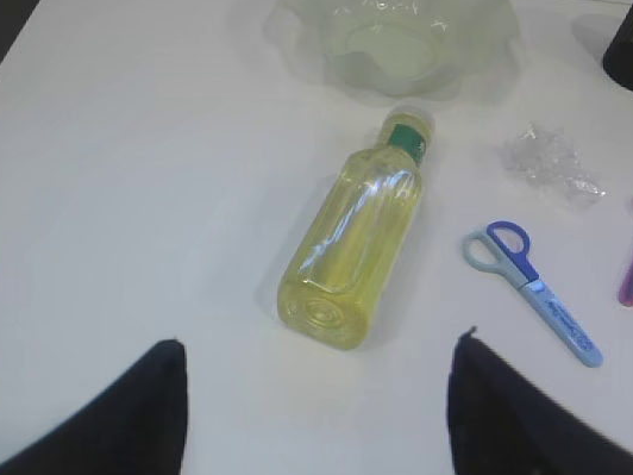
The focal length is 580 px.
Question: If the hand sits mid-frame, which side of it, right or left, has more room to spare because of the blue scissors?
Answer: left

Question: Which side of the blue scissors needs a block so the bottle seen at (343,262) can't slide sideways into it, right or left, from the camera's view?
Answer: left

